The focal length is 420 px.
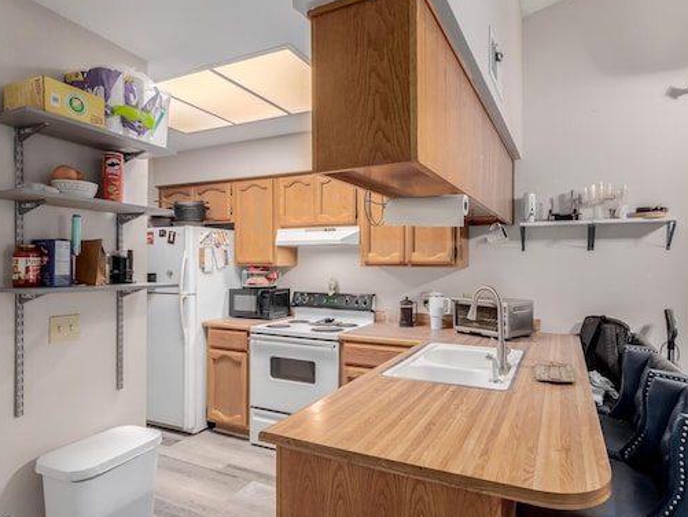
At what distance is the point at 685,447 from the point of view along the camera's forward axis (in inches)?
43.3

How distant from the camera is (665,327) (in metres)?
2.72

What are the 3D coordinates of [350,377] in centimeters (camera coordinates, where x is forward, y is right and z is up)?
(296, 5, -83)

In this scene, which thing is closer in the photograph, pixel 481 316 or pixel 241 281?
pixel 481 316

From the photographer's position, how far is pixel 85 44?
1998mm

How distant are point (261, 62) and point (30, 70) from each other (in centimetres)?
109

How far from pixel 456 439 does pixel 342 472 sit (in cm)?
35

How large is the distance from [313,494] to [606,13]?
3.46 meters

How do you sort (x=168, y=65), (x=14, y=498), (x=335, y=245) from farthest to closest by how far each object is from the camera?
(x=335, y=245), (x=168, y=65), (x=14, y=498)

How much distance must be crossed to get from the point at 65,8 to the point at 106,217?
2.97 feet

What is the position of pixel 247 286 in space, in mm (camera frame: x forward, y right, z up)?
(3977, -900, -264)

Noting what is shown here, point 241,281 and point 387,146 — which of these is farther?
point 241,281

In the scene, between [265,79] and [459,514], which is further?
[265,79]

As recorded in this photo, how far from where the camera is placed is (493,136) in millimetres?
2357

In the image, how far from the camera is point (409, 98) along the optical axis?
3.76 feet

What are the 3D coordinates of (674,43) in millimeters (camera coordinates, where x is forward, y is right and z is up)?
(2674, 2153, 1398)

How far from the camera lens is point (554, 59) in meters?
3.02

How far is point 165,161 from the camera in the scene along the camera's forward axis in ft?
14.6

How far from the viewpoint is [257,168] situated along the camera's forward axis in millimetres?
3916

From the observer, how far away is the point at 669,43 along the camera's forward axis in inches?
106

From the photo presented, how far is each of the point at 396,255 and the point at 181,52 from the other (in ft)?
6.37

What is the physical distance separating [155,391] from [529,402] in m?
3.15

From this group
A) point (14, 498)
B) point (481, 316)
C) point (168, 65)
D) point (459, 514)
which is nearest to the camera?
point (459, 514)
